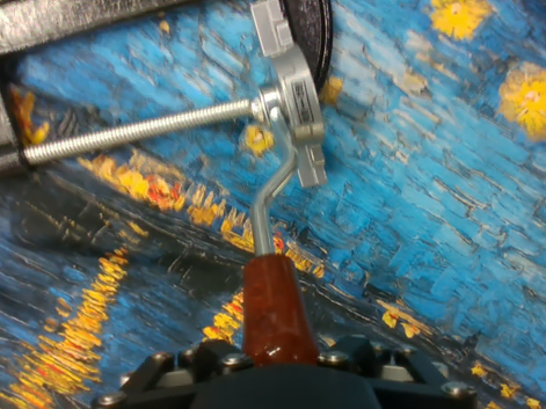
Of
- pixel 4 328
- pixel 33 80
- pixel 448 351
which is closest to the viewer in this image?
pixel 33 80

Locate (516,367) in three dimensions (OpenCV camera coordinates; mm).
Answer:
(236, 159, 503)

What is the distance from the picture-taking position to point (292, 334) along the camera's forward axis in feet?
0.777

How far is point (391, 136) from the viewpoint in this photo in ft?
1.457

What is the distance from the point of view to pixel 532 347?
1.638 feet

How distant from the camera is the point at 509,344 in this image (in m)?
0.497

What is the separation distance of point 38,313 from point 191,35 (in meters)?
0.266

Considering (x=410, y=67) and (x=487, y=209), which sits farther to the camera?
(x=487, y=209)

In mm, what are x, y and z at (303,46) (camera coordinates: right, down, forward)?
(24, -123, 408)

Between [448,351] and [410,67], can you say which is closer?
[410,67]

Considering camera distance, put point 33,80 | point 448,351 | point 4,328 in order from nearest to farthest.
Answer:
point 33,80, point 4,328, point 448,351

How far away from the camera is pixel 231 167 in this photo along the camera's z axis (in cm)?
44.0

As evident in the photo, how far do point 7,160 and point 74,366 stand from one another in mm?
188

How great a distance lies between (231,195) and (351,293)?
0.142 metres

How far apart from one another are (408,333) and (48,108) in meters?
0.367

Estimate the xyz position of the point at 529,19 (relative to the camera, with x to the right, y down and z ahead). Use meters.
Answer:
(0.214, -0.155, 0.429)

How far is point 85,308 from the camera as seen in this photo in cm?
45.8

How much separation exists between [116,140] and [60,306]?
0.155 meters

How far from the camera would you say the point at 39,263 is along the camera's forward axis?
0.447 meters

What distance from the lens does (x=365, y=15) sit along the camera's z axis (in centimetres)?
42.1

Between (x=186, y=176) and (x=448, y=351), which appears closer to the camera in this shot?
(x=186, y=176)

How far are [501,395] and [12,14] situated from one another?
0.540m

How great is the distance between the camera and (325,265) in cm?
46.6
